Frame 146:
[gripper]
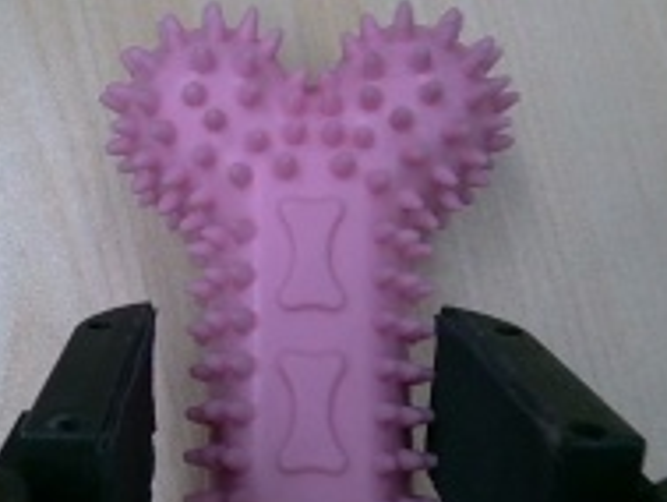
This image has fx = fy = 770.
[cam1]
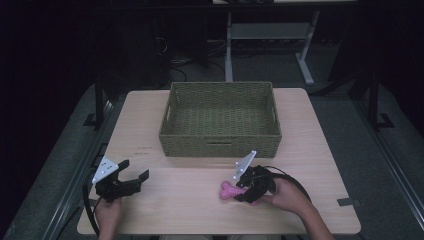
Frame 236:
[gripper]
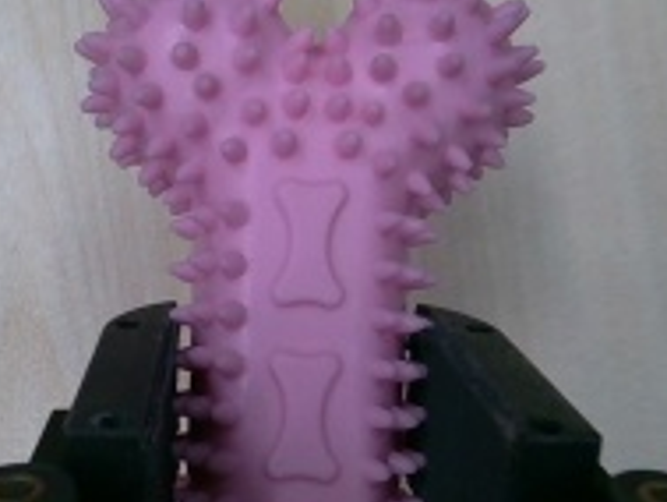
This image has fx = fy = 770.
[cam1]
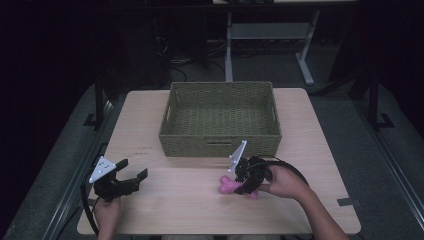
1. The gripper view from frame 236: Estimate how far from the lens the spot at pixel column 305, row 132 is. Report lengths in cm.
8.2 cm
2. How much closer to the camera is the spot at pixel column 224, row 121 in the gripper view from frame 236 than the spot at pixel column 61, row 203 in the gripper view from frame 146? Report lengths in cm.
4.8 cm
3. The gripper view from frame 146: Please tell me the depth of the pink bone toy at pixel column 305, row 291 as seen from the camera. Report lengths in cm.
8.4 cm
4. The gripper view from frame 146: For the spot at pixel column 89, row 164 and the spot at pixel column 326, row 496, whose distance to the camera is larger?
the spot at pixel column 89, row 164
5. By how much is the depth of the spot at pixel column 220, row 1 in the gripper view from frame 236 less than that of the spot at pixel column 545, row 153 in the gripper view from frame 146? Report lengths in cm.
5.6 cm
